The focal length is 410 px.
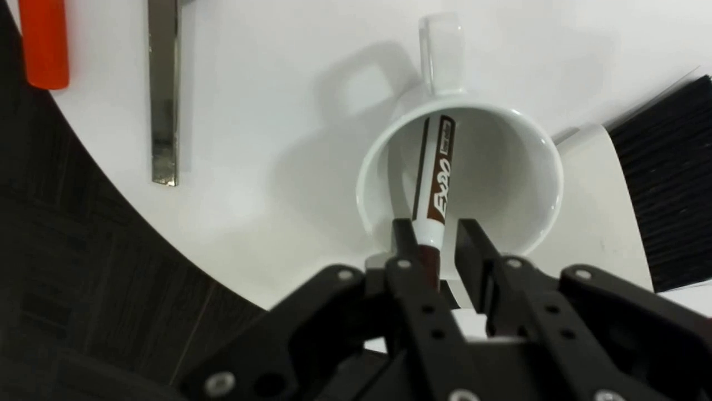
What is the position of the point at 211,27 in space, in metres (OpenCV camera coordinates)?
(-0.089, -0.105, 0.245)

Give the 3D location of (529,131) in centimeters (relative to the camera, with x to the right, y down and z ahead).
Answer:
(7.2, -3.0, 17.3)

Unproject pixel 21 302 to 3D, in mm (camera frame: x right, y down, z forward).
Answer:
(-1225, 362, 1484)

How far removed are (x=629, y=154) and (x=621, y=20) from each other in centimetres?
7.5

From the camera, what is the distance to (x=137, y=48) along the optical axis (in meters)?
0.255

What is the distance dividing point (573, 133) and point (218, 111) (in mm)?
230

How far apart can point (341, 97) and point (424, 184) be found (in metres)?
0.089

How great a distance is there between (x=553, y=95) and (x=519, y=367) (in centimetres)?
20.6

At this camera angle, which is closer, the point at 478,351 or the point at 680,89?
the point at 478,351

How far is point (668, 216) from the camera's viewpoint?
25.6 cm

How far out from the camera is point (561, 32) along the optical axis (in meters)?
0.230

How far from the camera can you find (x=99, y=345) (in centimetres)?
156.4

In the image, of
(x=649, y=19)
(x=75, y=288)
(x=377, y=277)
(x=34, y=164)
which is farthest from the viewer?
(x=75, y=288)

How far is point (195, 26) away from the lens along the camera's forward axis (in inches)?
9.68

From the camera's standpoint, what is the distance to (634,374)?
105mm

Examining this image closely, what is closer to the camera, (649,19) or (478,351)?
(478,351)

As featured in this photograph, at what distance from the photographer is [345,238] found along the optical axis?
12.31 inches

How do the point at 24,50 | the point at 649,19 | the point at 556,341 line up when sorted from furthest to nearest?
the point at 24,50 → the point at 649,19 → the point at 556,341

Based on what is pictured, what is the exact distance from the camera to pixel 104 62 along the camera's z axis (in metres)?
0.261

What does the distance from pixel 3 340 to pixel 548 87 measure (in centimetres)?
209.9

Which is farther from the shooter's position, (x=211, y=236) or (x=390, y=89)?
(x=211, y=236)

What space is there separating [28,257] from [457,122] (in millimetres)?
1652

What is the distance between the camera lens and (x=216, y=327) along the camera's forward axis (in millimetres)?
1485
